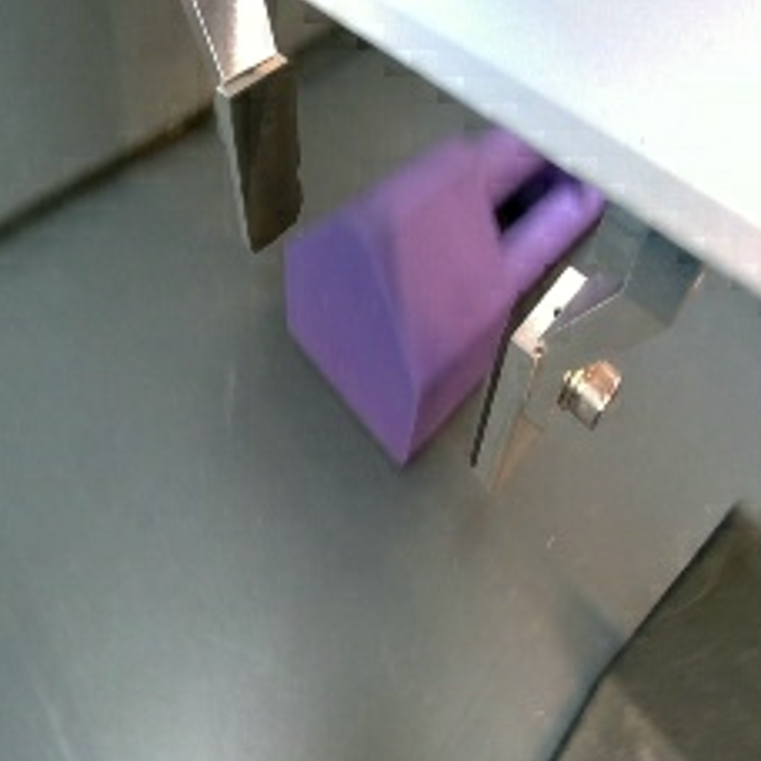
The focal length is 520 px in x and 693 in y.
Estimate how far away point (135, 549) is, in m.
0.139
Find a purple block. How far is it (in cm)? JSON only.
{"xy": [402, 298], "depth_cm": 12.4}
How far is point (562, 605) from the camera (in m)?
0.136
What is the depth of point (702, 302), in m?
0.183
